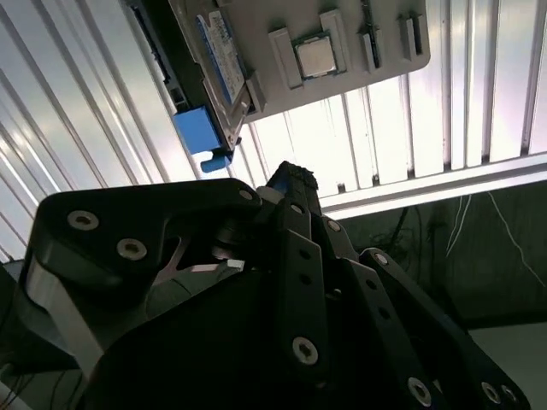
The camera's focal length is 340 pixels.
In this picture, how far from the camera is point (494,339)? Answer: 168.1 cm
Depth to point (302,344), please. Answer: 6.5 cm
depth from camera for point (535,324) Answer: 167.9 cm
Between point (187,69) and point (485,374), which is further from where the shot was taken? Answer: point (187,69)
